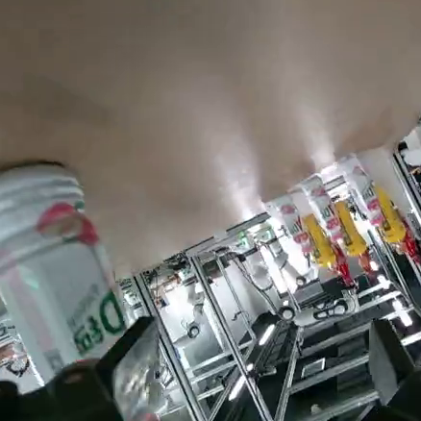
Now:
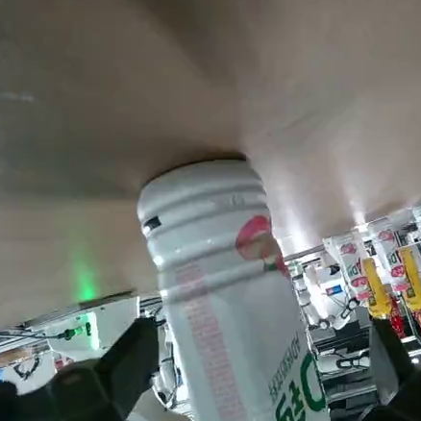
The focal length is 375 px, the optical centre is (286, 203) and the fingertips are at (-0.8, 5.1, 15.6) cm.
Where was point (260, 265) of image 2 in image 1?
[58, 239]
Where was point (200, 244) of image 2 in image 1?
[6, 231]
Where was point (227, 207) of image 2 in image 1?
[26, 201]
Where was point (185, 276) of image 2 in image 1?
[0, 254]
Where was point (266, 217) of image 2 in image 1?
[70, 204]
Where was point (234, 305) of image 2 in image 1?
[35, 270]
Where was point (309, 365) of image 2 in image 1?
[107, 304]
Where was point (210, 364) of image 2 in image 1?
[27, 312]
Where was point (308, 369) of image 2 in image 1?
[105, 306]
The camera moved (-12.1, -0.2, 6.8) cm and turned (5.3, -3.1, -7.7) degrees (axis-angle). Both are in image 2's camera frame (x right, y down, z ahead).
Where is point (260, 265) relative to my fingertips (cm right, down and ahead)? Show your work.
In image 1: (58, 239)
Lens distortion: small
Without the rotation = (58, 239) rotated by (-5.3, 3.1, 7.7) degrees = (78, 244)
Parallax in x = 78 − 260 = -182 px
Pixels from centre = 78 − 286 = -208 px
Depth = (focal length × move right − pixels from centre × move ahead) / parallax = (375 × (-12.1) − (-208) × 6.8) / (-182) = (-4537.5 − (-1414.4)) / (-182) = -3123.1 / (-182) = 17.2 cm
Right of the camera = (x − centre x) × depth / focal length = (260 − 286) × 17.2 / 375 = -1.2 cm
Down from the camera = (y − centre y) × depth / focal length = (265 − 203) × 17.2 / 375 = 2.8 cm
From the fingertips = (right, down, depth) − fingertips = (-1.2, 2.8, 17.2) − (-0.8, 5.1, 15.6) = (-0.4, -2.3, 1.6) cm
Would the fingertips close on that exact spot? no
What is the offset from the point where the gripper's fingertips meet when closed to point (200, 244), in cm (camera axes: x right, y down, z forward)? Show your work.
In image 1: (6, 231)
Lens distortion: small
Without the rotation = (6, 231) rotated by (-5.3, 3.1, 7.7) degrees = (31, 229)
Parallax in x = 31 − 200 = -169 px
Pixels from centre = 31 − 286 = -255 px
Depth = (focal length × move right − pixels from centre × move ahead) / parallax = (375 × (-12.1) − (-255) × 6.8) / (-169) = (-4537.5 − (-1734)) / (-169) = -2803.5 / (-169) = 16.6 cm
Right of the camera = (x − centre x) × depth / focal length = (200 − 286) × 16.6 / 375 = -3.8 cm
Down from the camera = (y − centre y) × depth / focal length = (244 − 203) × 16.6 / 375 = 1.8 cm
From the fingertips = (right, down, depth) − fingertips = (-3.8, 1.8, 16.6) − (-0.8, 5.1, 15.6) = (-3.0, -3.3, 1.0) cm
Would the fingertips close on that exact spot? no
